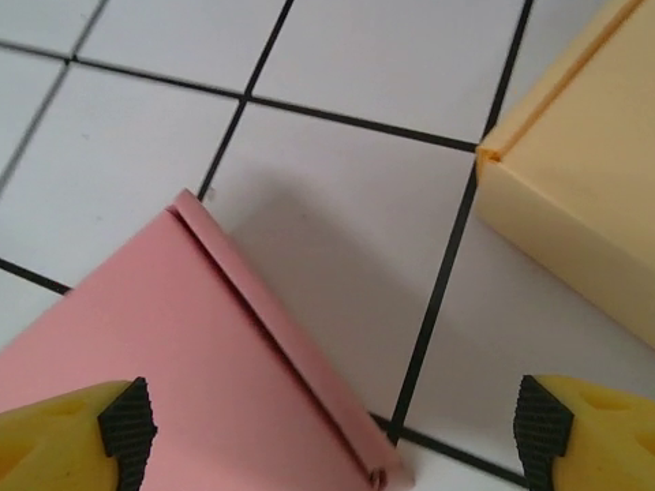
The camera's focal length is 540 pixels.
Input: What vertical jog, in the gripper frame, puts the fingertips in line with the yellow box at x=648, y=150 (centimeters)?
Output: up by 2.4
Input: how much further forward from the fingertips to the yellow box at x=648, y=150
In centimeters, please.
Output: 6.2
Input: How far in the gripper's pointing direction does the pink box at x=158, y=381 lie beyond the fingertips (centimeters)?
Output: 4.6
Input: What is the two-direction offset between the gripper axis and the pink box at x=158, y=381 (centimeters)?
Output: left by 4.8 and down by 3.9
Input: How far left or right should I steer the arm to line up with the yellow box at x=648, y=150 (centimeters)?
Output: right by 8.2
